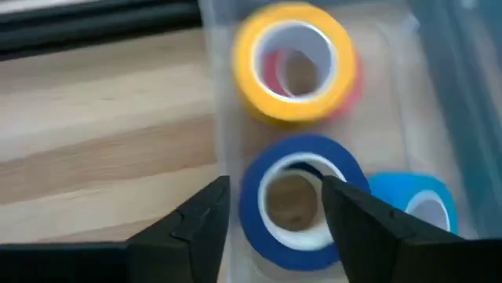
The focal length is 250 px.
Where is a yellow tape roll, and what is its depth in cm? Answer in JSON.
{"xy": [292, 26], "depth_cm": 12.6}
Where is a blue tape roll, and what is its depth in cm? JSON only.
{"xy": [309, 153], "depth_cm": 13.0}
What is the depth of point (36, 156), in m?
0.164
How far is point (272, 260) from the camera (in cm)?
13.0
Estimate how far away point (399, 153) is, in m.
0.174
